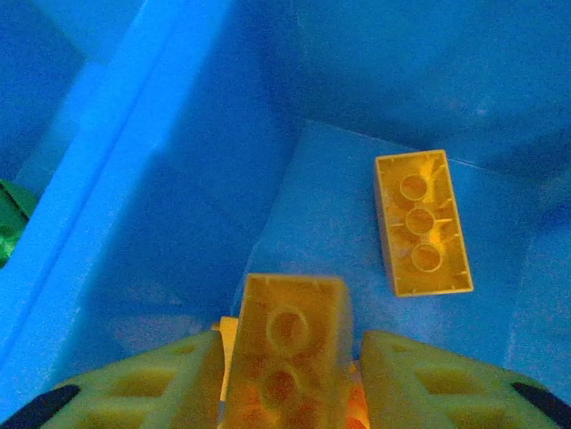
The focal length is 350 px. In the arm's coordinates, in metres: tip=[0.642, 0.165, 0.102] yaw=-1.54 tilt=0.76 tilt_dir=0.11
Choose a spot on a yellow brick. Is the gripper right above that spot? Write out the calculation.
Yellow brick: at (285, 376)
Spot straight below the gripper: (292, 348)
Offset right in the image: about -0.001 m
Offset up in the image: about -0.007 m
Image right, in the arm's axes = (cos(yaw), sin(yaw)) = (cos(-1.54), sin(-1.54)) = (0.031, -1.000)
Image up, in the arm's axes = (-sin(yaw), cos(yaw)) = (1.000, 0.031)
Move = offset right * image right + offset up * image up = -0.001 * (0.031, -1.000) + (-0.007) * (1.000, 0.031) = (-0.007, 0.001) m
Target = tip + move = (0.642, 0.165) + (-0.007, 0.001) = (0.635, 0.166) m
Distance to move = sqrt((-0.007)^2 + 0.001^2) = 0.007 m
Lined up (within 0.02 m)? 0.007 < 0.02, so yes
